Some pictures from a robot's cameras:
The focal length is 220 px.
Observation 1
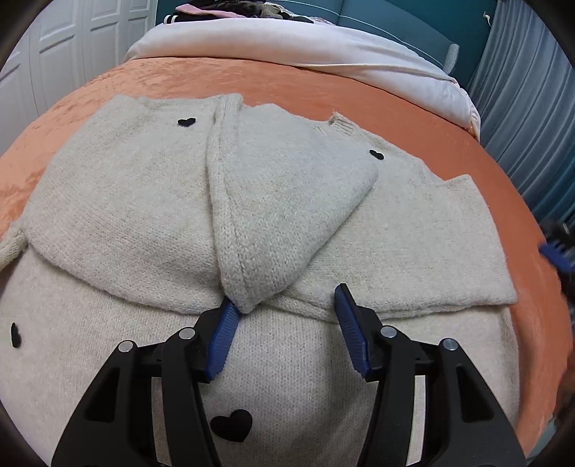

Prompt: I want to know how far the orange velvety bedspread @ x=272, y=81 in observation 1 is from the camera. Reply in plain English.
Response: It's roughly 15 inches from the lens.

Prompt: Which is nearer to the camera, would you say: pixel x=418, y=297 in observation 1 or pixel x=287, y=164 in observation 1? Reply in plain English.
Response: Pixel x=418, y=297 in observation 1, by the look of it.

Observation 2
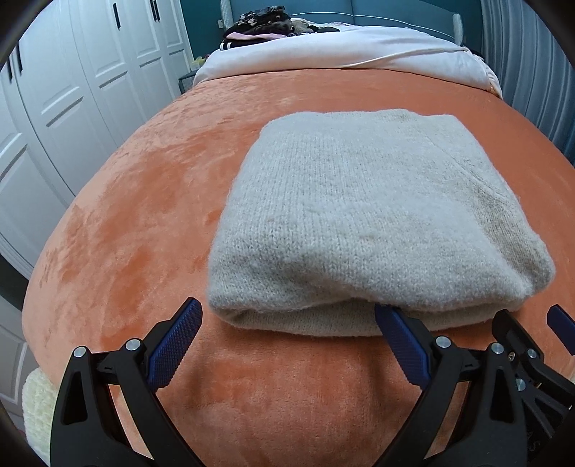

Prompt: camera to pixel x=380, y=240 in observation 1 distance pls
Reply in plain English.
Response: It's about 6 inches away.

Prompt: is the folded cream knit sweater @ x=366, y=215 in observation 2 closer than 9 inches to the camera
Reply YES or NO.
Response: YES

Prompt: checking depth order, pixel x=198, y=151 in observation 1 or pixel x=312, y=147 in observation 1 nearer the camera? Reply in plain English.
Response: Pixel x=198, y=151 in observation 1, by the look of it.

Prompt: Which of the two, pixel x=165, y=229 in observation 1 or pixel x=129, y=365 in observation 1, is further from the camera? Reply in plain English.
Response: Pixel x=165, y=229 in observation 1 is deeper.

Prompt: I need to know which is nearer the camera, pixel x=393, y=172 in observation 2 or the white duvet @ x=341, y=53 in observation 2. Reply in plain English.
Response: Pixel x=393, y=172 in observation 2 is nearer the lens.

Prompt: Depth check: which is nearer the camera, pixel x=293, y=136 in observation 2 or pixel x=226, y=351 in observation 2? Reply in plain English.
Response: Should be pixel x=226, y=351 in observation 2.

